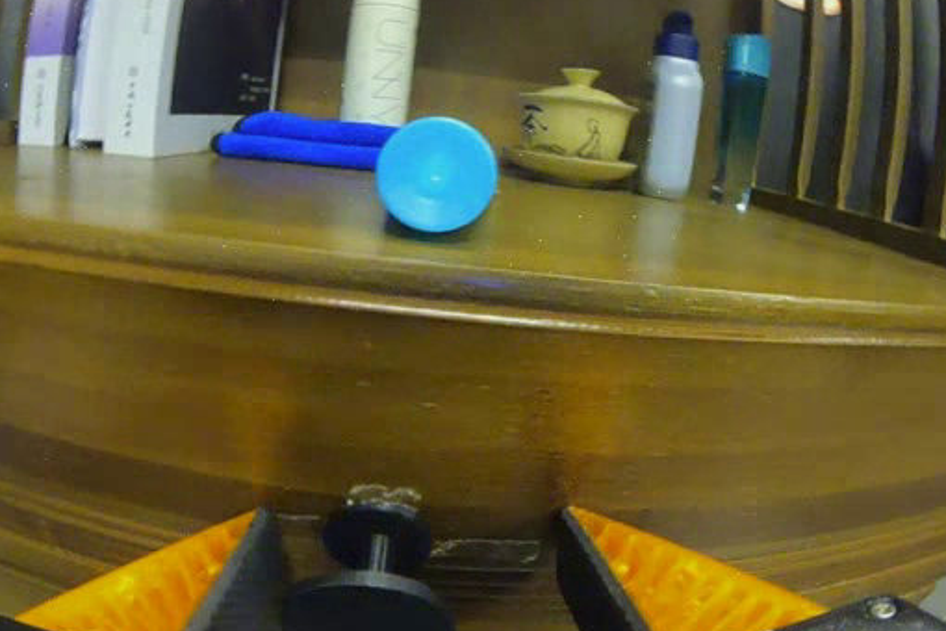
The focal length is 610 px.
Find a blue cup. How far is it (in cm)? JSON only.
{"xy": [436, 171], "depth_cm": 14.9}
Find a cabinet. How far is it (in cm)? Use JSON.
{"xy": [403, 386], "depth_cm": 12.8}
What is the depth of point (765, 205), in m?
0.40
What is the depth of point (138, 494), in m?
0.14
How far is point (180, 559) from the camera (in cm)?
11.2
